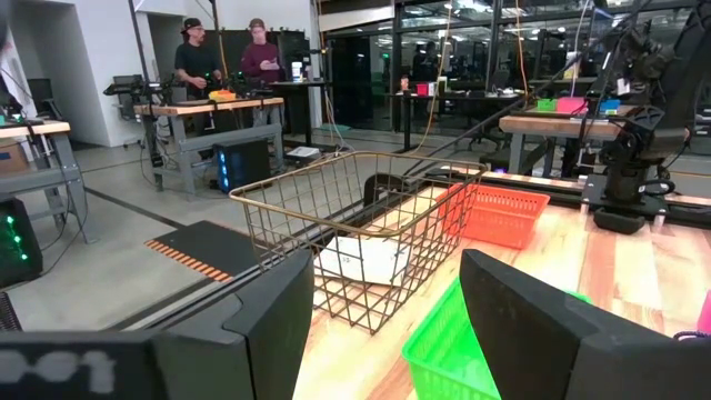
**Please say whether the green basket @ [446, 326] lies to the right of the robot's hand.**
yes

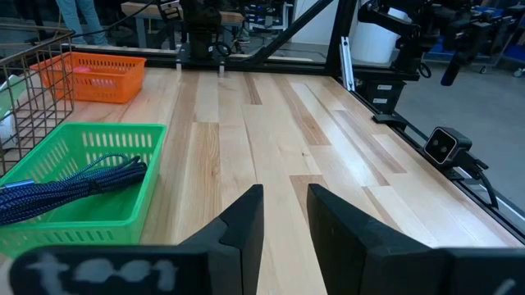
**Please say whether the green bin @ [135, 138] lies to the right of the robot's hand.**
no

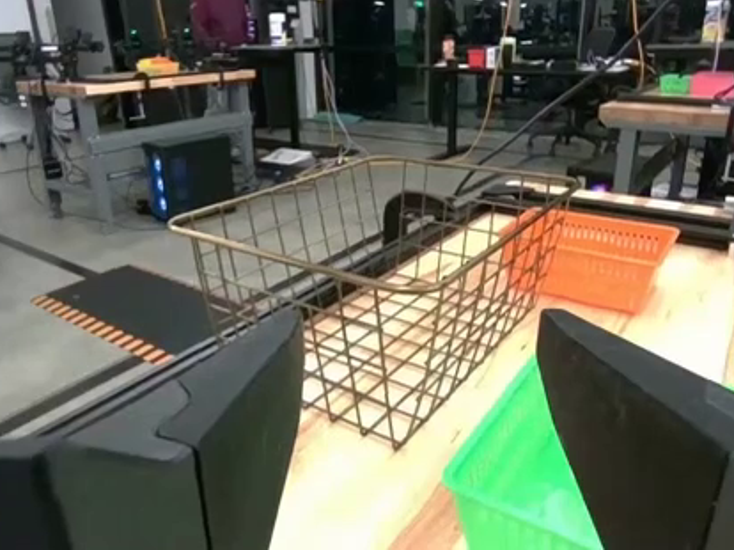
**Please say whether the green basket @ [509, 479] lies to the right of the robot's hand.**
yes

